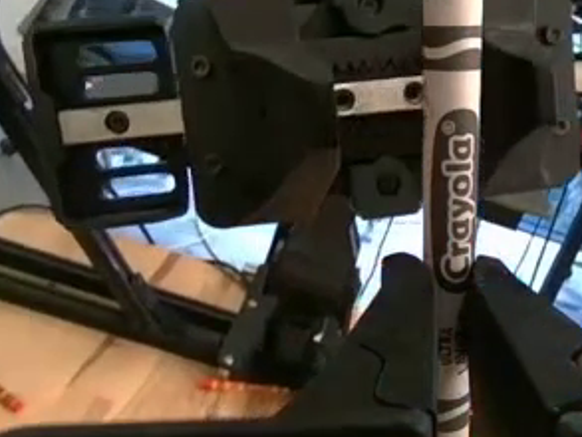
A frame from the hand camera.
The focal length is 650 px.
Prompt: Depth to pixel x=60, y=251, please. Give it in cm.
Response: ~77.0 cm

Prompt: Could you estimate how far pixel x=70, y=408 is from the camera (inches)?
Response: ~22.9 in

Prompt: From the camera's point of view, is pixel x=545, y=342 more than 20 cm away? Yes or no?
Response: No

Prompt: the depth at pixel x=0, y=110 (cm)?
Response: ~60.3 cm

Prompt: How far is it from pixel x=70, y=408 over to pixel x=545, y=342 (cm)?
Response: ~57.0 cm

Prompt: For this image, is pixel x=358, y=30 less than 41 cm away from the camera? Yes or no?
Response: Yes

